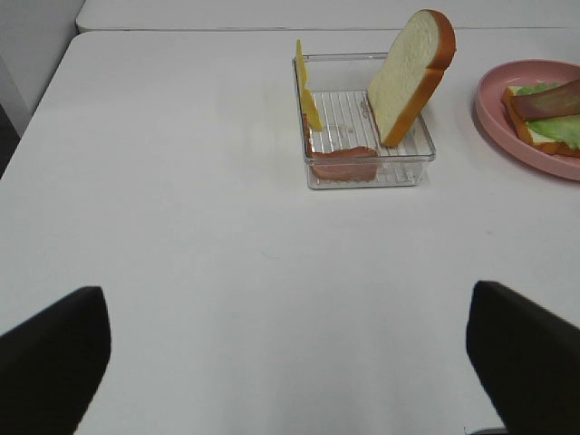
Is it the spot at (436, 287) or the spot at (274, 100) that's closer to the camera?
the spot at (436, 287)
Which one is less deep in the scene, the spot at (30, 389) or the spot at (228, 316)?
the spot at (30, 389)
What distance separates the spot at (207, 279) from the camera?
40.3 centimetres
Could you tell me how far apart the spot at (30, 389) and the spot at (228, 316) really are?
30.1 centimetres
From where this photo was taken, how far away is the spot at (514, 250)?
43.1 centimetres
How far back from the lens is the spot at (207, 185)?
47.7 centimetres
